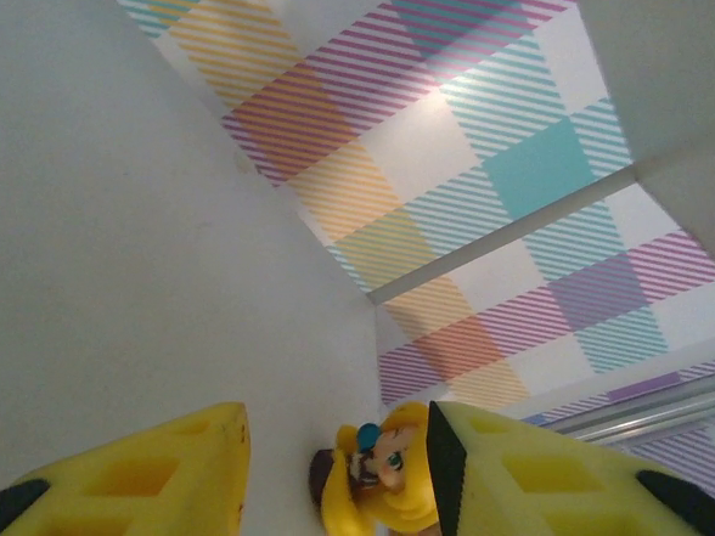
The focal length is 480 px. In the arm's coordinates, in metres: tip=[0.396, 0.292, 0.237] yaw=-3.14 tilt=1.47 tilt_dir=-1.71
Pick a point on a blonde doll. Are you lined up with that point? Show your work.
Blonde doll: pixel (381, 469)
Spot straight below the gripper: (141, 504)
Offset right in the picture ≈ 0.068 m
Offset up in the picture ≈ 0.031 m
Picture right, in the arm's axes = (cos(yaw), sin(yaw)) = (cos(-3.14), sin(-3.14)) = (-1.000, -0.002)
Picture up, in the arm's axes = (-sin(yaw), cos(yaw)) = (0.002, -1.000)
Move = offset right × picture right + offset up × picture up = 0.068 × (-1.000, -0.002) + 0.031 × (0.002, -1.000) = (-0.068, -0.031) m
Goal = tip + move = (0.396, 0.292) + (-0.068, -0.031) = (0.328, 0.261) m
Distance to move = √((-0.068)² + (-0.031)²) = 0.075 m
Lined up (within 0.02 m)? 0.075 ≥ 0.02, so no
